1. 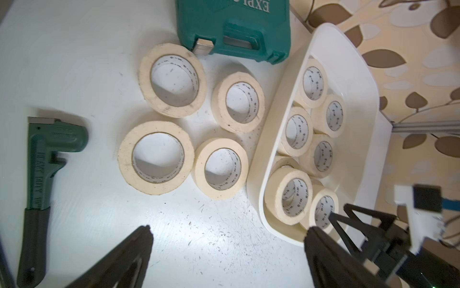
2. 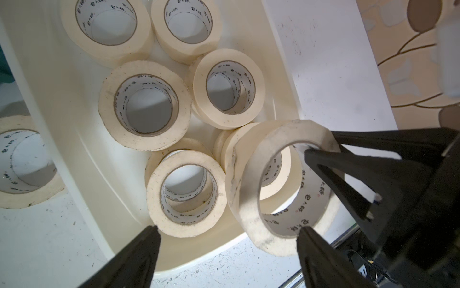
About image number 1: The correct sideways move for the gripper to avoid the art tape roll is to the right.
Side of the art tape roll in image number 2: left.
